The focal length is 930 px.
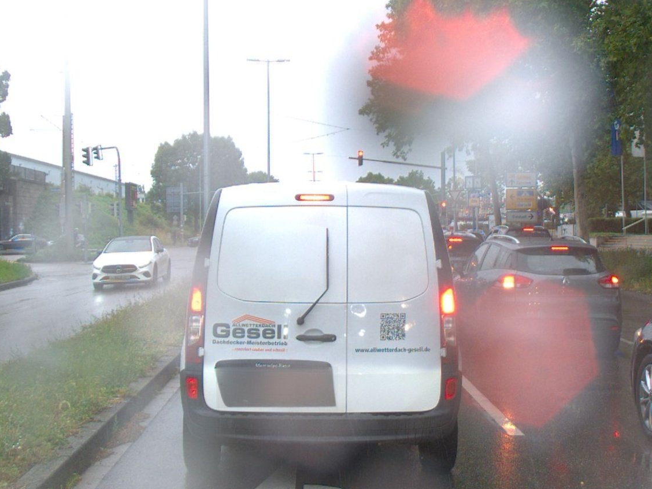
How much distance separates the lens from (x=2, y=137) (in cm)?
3292

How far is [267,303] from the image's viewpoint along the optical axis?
5.49 metres

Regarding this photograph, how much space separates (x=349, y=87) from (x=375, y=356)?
4.91 feet

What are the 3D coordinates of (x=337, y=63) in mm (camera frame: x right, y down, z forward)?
(68, -1010, 5442)

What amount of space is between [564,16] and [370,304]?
1434 cm

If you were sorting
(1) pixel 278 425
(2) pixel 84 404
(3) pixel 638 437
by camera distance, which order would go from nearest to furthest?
(1) pixel 278 425, (2) pixel 84 404, (3) pixel 638 437

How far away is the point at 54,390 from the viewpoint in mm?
7571

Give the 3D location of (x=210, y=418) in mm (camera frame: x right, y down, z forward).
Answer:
(-669, 956, 5418)

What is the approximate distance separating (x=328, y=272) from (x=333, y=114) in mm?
887

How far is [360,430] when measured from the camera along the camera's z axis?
17.7 ft

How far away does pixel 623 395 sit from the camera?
11439 mm

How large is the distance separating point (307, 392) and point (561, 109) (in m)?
25.8

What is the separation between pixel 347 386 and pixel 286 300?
596 millimetres

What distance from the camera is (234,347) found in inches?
217

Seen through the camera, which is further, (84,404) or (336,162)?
(84,404)

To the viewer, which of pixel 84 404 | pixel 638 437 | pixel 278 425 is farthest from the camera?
pixel 638 437

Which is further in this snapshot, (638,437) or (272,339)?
(638,437)

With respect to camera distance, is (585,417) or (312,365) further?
(585,417)

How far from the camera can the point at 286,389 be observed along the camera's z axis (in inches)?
215

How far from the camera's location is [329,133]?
545 centimetres

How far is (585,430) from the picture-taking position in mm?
11280

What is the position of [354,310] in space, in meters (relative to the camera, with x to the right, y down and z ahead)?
(0.17, 0.37, 5.47)

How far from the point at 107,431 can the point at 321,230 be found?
87.0 inches
